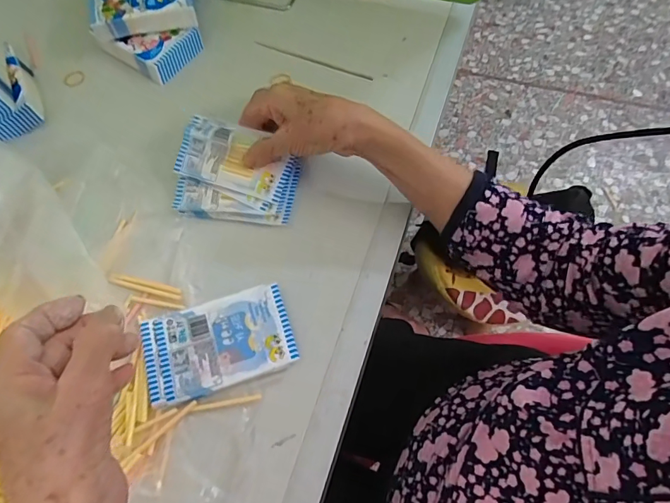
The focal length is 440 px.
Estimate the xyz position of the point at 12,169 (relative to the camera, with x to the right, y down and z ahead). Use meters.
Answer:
(-0.255, -0.065, 0.346)

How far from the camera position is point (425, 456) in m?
0.362

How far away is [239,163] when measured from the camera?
15.71 inches

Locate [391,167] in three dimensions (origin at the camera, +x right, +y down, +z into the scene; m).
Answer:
(0.045, -0.068, 0.350)

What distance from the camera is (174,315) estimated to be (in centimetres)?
36.1

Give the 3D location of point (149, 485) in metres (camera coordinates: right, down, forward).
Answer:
(-0.133, 0.168, 0.314)

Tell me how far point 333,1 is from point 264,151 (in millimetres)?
272

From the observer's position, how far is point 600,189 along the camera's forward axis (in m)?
0.969

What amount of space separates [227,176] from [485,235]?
0.230m

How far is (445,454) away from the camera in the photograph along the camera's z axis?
0.343m

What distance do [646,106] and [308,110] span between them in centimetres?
105.9

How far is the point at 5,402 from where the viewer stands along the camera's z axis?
0.207 metres

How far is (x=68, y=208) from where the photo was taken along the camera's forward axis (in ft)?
1.176

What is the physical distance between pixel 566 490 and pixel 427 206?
213 mm

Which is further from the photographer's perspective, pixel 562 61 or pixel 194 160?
pixel 562 61

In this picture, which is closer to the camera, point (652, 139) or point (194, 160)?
point (194, 160)

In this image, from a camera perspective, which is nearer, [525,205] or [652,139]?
[525,205]

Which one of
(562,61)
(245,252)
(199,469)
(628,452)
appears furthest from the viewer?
(562,61)

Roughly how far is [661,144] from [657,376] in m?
1.003

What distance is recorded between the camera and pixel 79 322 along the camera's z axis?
10.95 inches

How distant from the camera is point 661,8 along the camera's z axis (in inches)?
44.77

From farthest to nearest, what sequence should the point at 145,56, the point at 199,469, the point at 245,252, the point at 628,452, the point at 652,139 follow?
1. the point at 652,139
2. the point at 145,56
3. the point at 245,252
4. the point at 199,469
5. the point at 628,452

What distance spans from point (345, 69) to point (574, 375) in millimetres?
372
